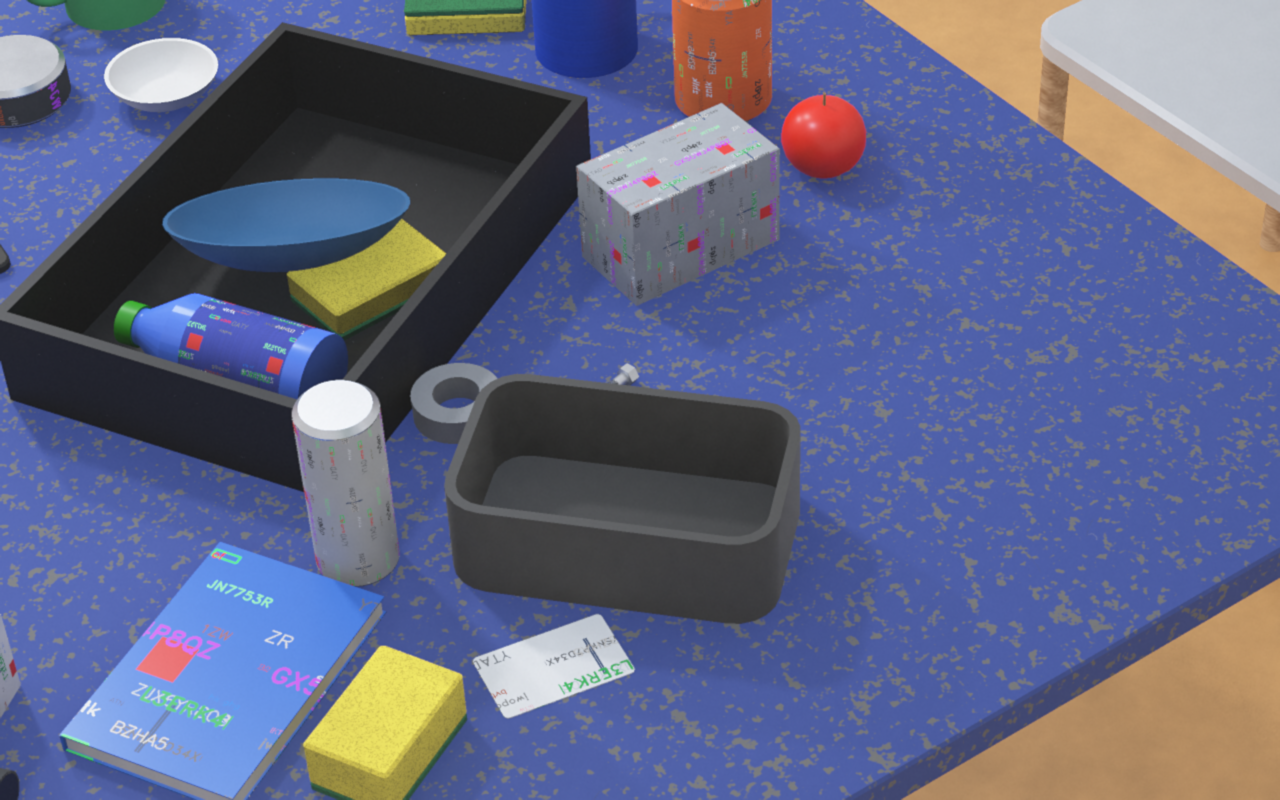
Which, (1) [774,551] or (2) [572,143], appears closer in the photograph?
(1) [774,551]

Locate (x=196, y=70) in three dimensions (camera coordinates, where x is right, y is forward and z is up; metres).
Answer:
(-0.351, 2.071, 0.261)

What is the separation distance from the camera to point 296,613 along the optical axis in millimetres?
1615

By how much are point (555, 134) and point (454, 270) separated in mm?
157

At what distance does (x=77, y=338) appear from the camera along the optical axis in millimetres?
1726

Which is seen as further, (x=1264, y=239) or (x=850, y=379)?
(x=1264, y=239)

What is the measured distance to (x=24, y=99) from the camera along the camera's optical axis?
2.018 meters

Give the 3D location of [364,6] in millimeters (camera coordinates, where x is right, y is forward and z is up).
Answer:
(-226, 2148, 323)

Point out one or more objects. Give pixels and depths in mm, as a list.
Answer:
- book (224, 676): 1578 mm
- box (679, 203): 1814 mm

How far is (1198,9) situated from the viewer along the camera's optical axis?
8.644 feet

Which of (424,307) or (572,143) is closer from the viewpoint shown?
(424,307)

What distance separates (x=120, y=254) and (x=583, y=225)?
1.082 ft

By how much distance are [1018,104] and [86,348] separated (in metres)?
1.829

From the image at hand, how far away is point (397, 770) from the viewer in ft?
4.896

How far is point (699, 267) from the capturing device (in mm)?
1864

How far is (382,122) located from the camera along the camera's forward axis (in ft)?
6.589

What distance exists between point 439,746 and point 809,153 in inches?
23.35

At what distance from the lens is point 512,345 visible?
1821mm
